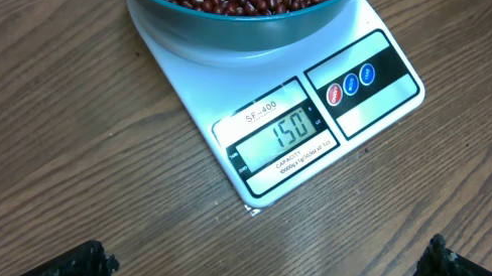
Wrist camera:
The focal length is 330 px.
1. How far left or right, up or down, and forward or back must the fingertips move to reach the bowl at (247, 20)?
The move is 0.9 cm left, 5.9 cm up and 7.7 cm forward.
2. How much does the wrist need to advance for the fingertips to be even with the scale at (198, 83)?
14.3 cm from the fingertips.
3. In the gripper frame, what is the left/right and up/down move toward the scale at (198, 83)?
Correction is 4.7 cm left and 1.3 cm up.
